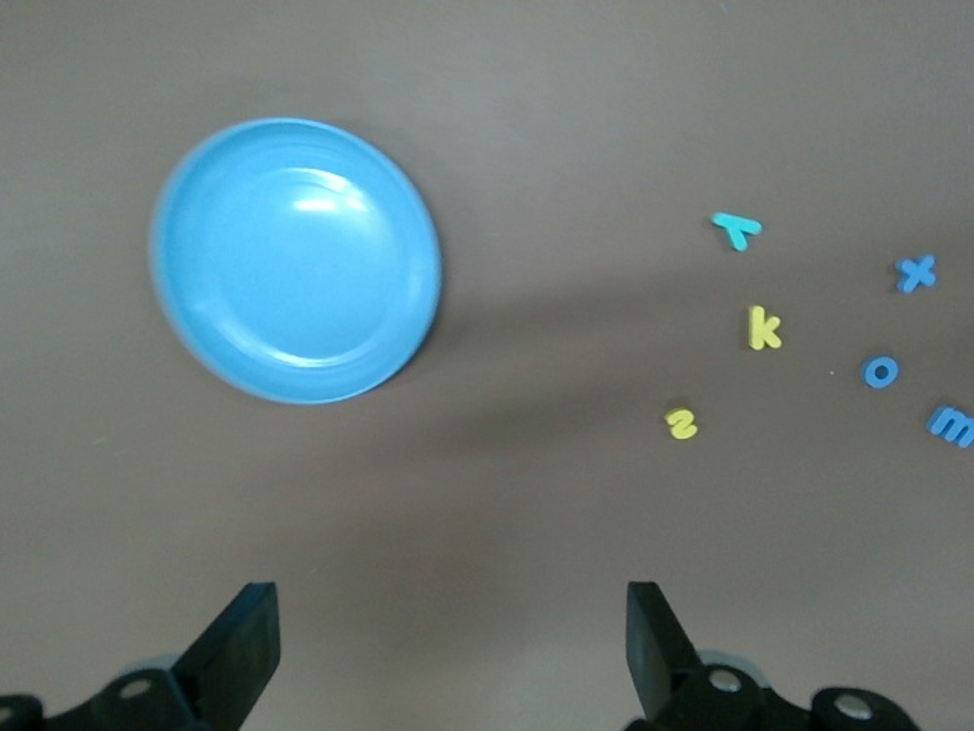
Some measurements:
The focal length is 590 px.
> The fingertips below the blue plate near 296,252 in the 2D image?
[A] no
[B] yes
[B]
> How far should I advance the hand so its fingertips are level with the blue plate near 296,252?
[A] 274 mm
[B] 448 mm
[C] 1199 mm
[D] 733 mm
[A]
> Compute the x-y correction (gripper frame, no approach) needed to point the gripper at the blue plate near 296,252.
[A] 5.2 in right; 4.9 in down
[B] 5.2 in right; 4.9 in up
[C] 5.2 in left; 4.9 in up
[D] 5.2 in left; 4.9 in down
[C]
